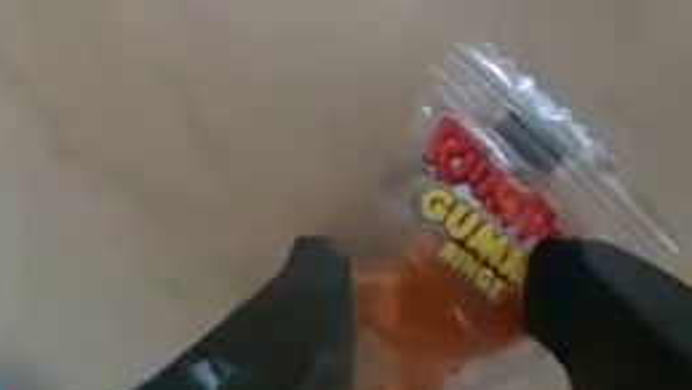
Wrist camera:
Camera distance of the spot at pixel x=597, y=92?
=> 0.103 metres
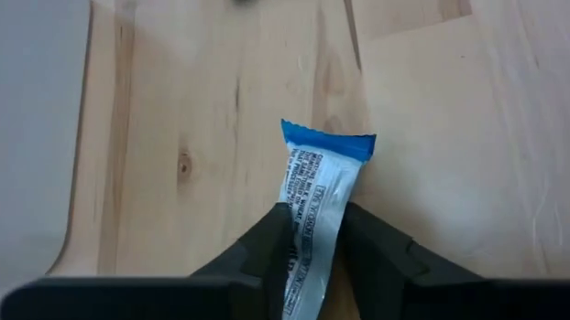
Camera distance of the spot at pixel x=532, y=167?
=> 0.089 metres
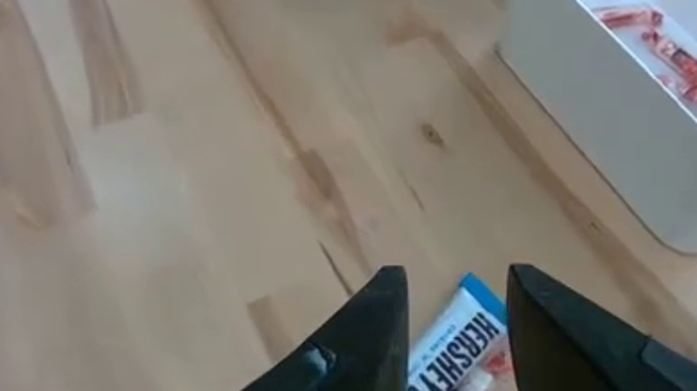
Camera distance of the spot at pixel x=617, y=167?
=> 0.291 metres
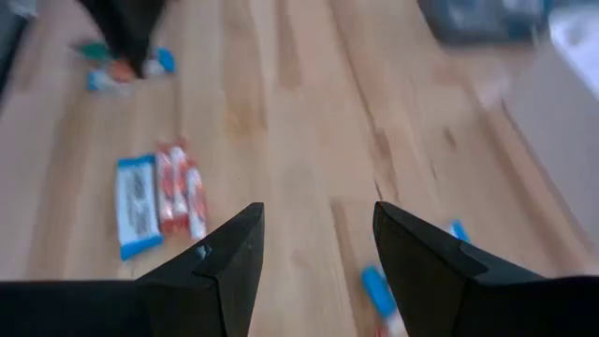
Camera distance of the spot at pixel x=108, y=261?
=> 0.242 metres
